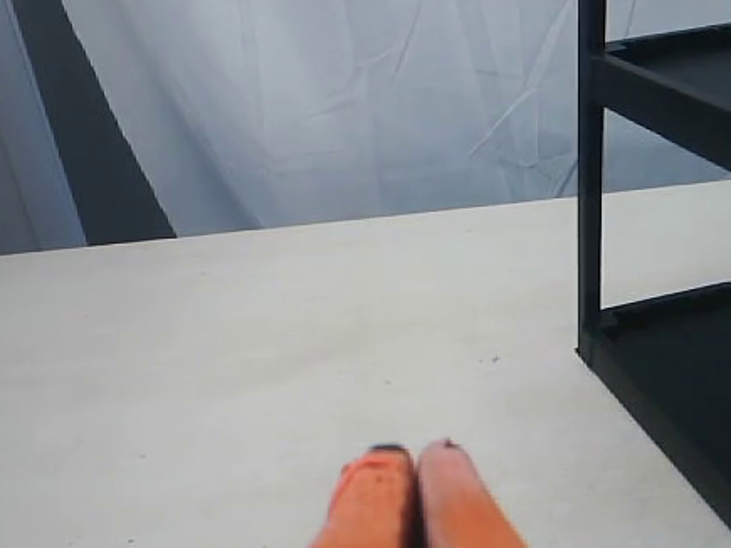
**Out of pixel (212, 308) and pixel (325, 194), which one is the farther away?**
pixel (325, 194)

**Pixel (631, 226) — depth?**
65 cm

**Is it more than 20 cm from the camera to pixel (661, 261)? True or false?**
true

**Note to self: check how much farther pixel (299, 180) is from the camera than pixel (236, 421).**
36 cm

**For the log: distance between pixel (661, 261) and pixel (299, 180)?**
38 cm

